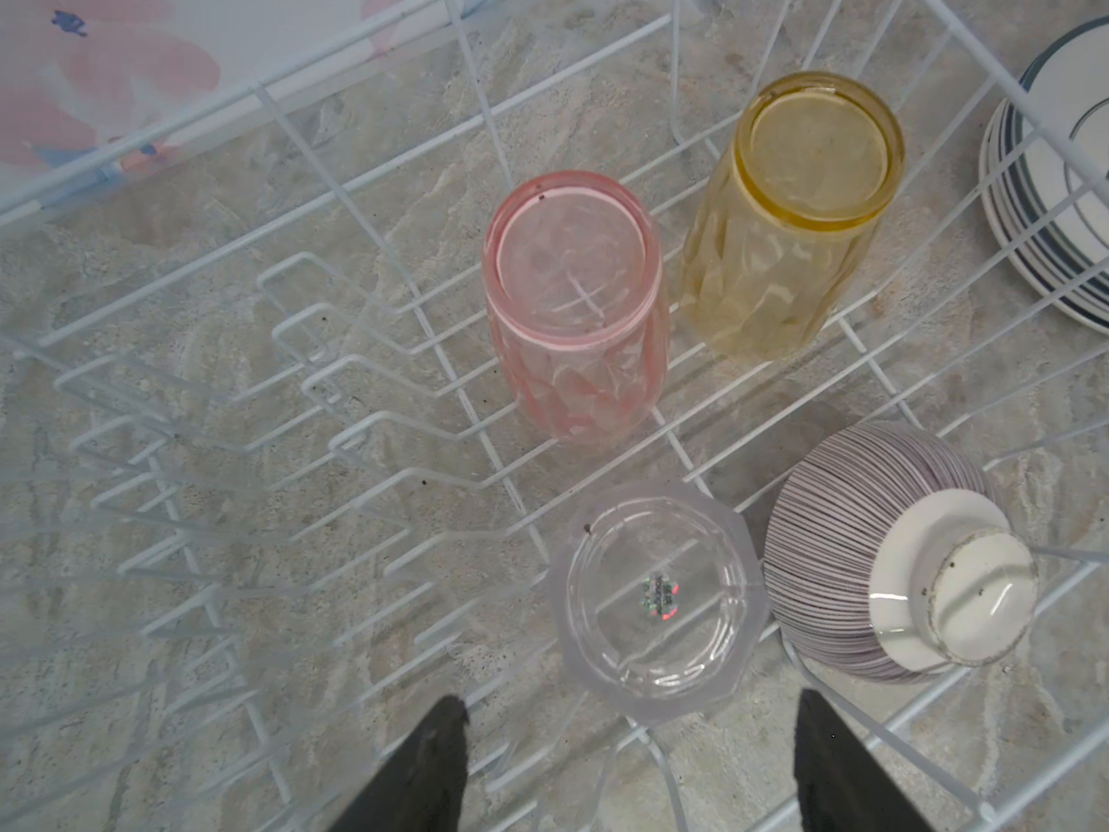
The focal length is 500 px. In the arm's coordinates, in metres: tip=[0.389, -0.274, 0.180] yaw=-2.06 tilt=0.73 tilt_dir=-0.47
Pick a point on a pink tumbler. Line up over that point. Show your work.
Pink tumbler: pixel (576, 309)
Going straight down, the gripper lands at: (620, 675)
Error right in the picture ≈ -0.015 m
Error up in the picture ≈ 0.109 m
Picture right, in the arm's axes = (cos(yaw), sin(yaw)) = (cos(-2.06), sin(-2.06)) = (-0.470, -0.883)
Picture up, in the arm's axes = (-sin(yaw), cos(yaw)) = (0.883, -0.470)
Move = error right × picture right + error up × picture up = -0.015 × (-0.470, -0.883) + 0.109 × (0.883, -0.470) = (0.103, -0.038) m
New position = tip + move = (0.389, -0.274) + (0.103, -0.038) = (0.492, -0.312) m
Distance to move = √(0.103² + (-0.038)²) = 0.110 m
Lined up before moving (within 0.02 m)? 0.110 ≥ 0.02, so no
